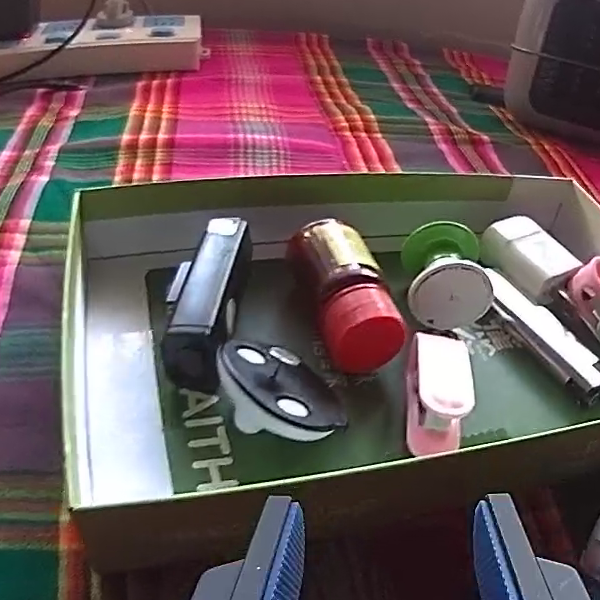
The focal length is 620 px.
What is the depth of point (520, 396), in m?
0.234
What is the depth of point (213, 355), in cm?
19.3
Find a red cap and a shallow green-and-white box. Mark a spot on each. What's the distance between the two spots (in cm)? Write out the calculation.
Red cap: at (360, 322), depth: about 20.3 cm
Shallow green-and-white box: at (148, 444), depth: about 18.4 cm
Difference across the image: about 7.7 cm
Depth difference = 20.3 - 18.4 = 1.9 cm
Distance = sqrt(difference across the image^2 + depth difference^2) = sqrt(7.7^2 + 1.9^2) = 7.9 cm
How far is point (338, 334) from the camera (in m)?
0.204
